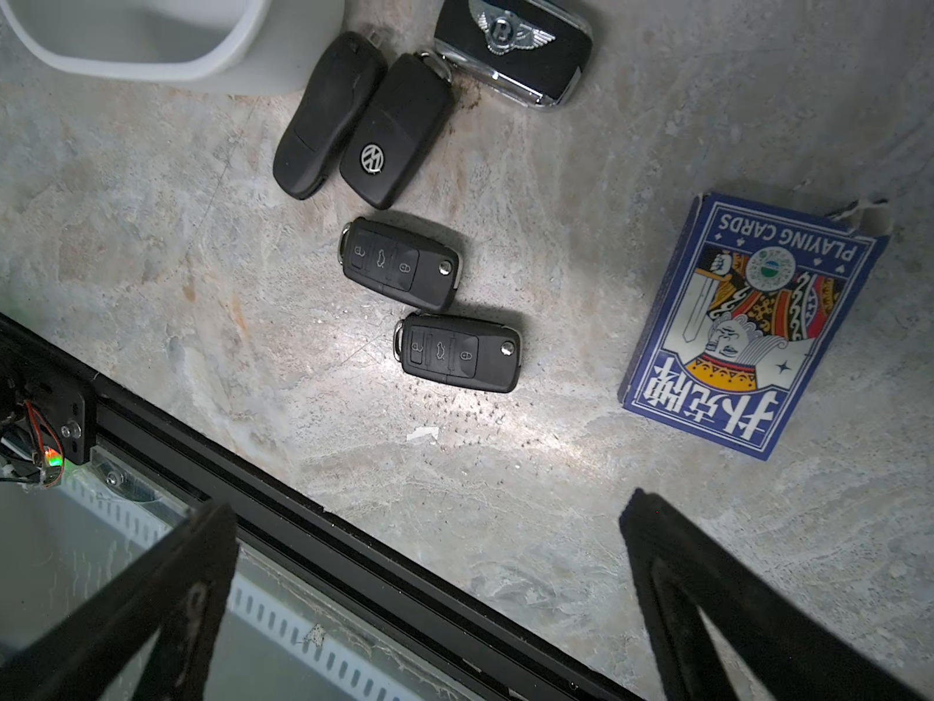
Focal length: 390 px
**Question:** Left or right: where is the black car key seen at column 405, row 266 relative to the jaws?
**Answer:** left

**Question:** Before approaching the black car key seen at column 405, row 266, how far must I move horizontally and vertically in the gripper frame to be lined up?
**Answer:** left by 0.5 in; up by 1.2 in

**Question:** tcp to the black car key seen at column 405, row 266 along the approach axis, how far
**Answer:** around 5.4 in

